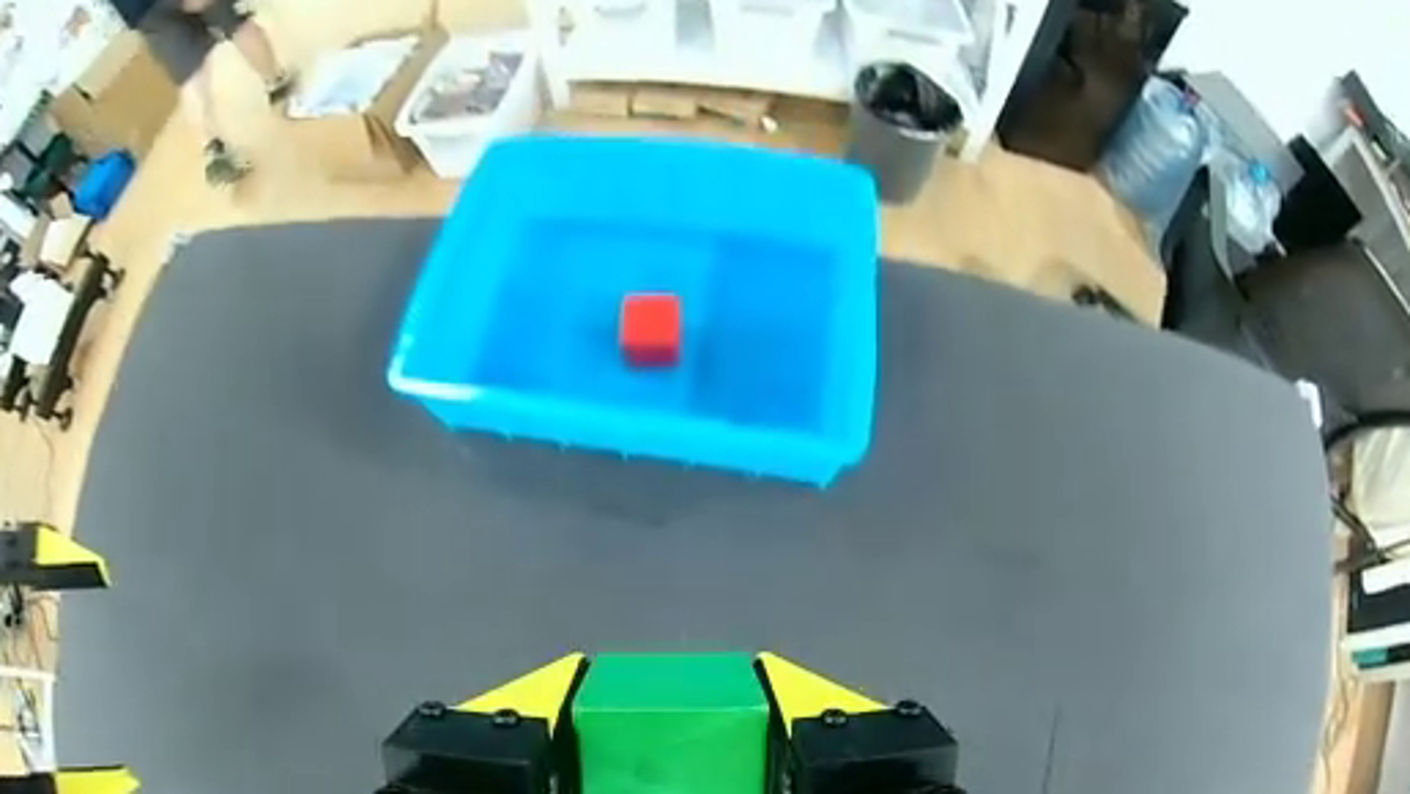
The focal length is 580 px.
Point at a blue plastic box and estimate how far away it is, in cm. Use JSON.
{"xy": [568, 225], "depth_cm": 34.8}
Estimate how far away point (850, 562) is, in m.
0.286
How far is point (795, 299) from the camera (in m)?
0.330
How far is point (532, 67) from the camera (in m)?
1.184
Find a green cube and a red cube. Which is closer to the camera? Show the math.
Green cube: pixel (669, 724), depth ~ 9.0 cm
Red cube: pixel (652, 318), depth ~ 29.4 cm
Compare the depths: 9.0 < 29.4
Answer: green cube
